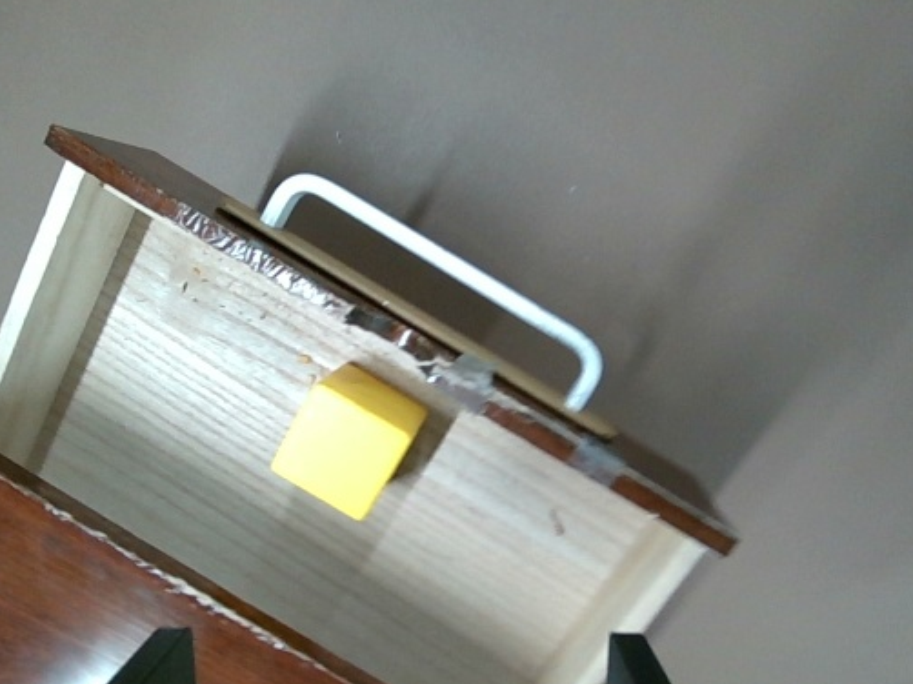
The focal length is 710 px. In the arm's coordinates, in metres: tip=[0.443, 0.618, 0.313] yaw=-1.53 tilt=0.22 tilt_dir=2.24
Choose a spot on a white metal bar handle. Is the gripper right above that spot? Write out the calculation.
White metal bar handle: at (297, 186)
Going straight down, the gripper lands at: (517, 368)
Error right in the picture ≈ -0.085 m
Error up in the picture ≈ 0.113 m
Picture right, in the arm's axes = (cos(yaw), sin(yaw)) = (cos(-1.53), sin(-1.53)) = (0.041, -0.999)
Picture up, in the arm's axes = (-sin(yaw), cos(yaw)) = (0.999, 0.041)
Move = error right · picture right + error up · picture up = -0.085 · (0.041, -0.999) + 0.113 · (0.999, 0.041) = (0.109, 0.090) m
Target = tip + move = (0.443, 0.618) + (0.109, 0.090) = (0.552, 0.708) m
Distance to move = √(0.109² + 0.090²) = 0.141 m
Lined up (within 0.02 m)? 0.141 ≥ 0.02, so no
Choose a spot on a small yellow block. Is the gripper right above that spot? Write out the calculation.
Small yellow block: at (346, 444)
Going straight down, the gripper lands at: (517, 368)
Error right in the picture ≈ -0.063 m
Error up in the picture ≈ 0.001 m
Picture right, in the arm's axes = (cos(yaw), sin(yaw)) = (cos(-1.53), sin(-1.53)) = (0.041, -0.999)
Picture up, in the arm's axes = (-sin(yaw), cos(yaw)) = (0.999, 0.041)
Move = error right · picture right + error up · picture up = -0.063 · (0.041, -0.999) + 0.001 · (0.999, 0.041) = (-0.002, 0.063) m
Target = tip + move = (0.443, 0.618) + (-0.002, 0.063) = (0.441, 0.681) m
Distance to move = √((-0.002)² + 0.063²) = 0.063 m
Lined up (within 0.02 m)? 0.063 ≥ 0.02, so no
